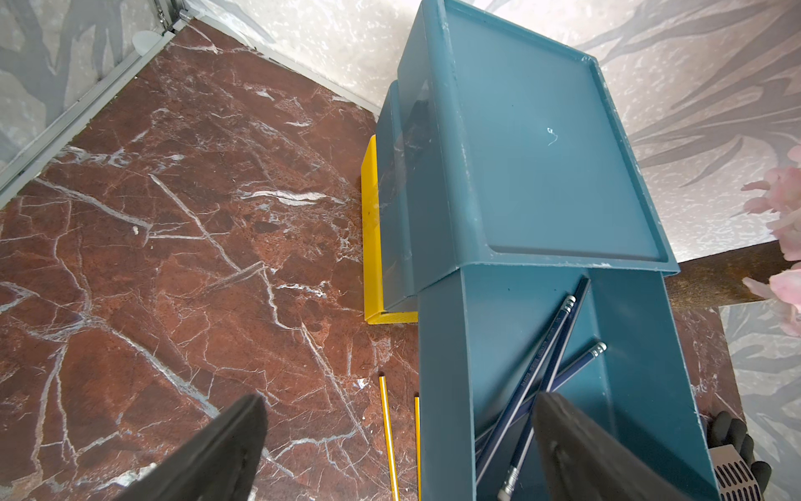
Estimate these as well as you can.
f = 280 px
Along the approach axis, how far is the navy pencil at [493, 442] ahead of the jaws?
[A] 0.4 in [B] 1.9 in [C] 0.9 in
B
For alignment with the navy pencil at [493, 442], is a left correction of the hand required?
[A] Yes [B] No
B
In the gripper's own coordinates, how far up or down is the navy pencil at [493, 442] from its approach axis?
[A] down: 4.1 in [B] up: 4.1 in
A
